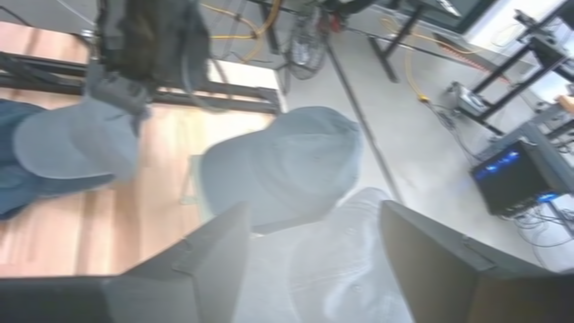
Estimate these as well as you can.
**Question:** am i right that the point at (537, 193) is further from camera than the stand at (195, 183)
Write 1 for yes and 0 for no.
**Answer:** 1

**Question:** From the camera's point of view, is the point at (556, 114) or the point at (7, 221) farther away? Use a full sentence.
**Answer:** Of the point at (7, 221) and the point at (556, 114), the one with the larger depth is the point at (556, 114).

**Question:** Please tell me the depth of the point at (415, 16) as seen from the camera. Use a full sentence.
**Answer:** Relative to the camera, the point at (415, 16) sits at a depth of 282 cm.

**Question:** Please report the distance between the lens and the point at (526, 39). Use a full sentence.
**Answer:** From the viewpoint of this photo, the point at (526, 39) is 283 cm away.

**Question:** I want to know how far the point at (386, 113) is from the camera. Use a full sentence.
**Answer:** Looking through the camera, the point at (386, 113) is about 272 cm away.

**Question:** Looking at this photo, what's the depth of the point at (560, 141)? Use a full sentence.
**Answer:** The picture puts the point at (560, 141) at a depth of 261 cm.

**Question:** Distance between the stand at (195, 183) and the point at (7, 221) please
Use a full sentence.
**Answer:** The point at (7, 221) lies at a distance from the stand at (195, 183) of about 29 cm.

